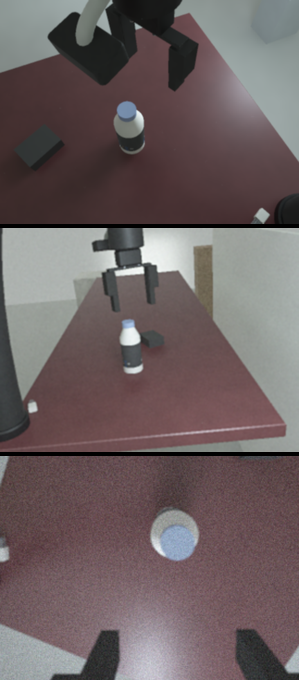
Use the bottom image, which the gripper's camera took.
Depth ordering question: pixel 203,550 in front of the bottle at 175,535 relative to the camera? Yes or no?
no

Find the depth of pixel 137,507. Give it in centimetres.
Pixel 137,507 sits about 28.5cm away.

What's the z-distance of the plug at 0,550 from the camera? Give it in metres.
Estimated at 0.309m.

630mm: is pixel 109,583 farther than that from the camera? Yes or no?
no

